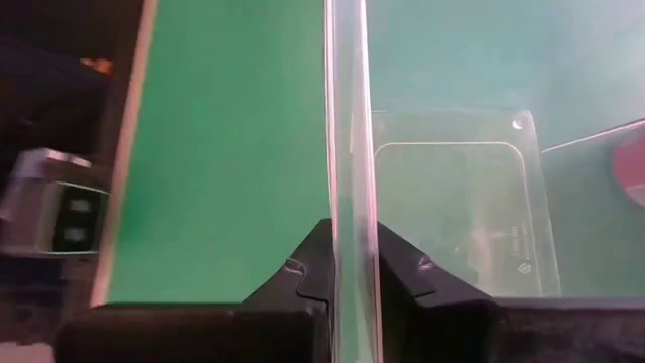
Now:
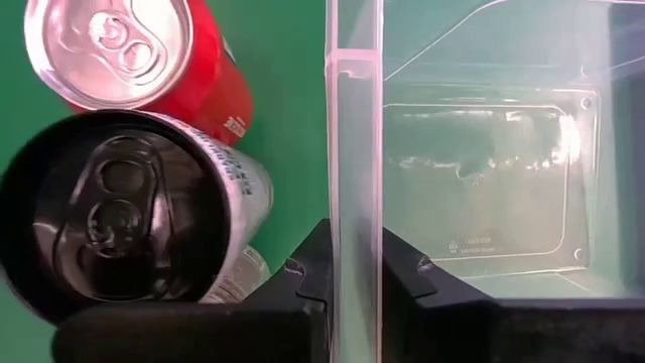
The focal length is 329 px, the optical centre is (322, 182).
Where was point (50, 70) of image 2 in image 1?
out of view
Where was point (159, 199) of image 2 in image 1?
out of view
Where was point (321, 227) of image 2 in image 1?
on the gripper
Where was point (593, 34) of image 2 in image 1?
out of view
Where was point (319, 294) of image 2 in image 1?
on the gripper
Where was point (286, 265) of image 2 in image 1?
on the gripper
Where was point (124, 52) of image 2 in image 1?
out of view
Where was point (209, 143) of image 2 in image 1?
out of view
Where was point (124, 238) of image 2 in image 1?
out of view
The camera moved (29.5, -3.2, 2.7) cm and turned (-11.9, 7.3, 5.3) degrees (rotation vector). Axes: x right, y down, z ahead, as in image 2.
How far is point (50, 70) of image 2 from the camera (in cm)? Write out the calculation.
Match in image 1: out of view, so can't triangulate
Estimated depth ≈ 10.8 cm
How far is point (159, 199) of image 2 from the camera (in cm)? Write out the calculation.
Match in image 1: out of view, so can't triangulate
Estimated depth ≈ 8.1 cm
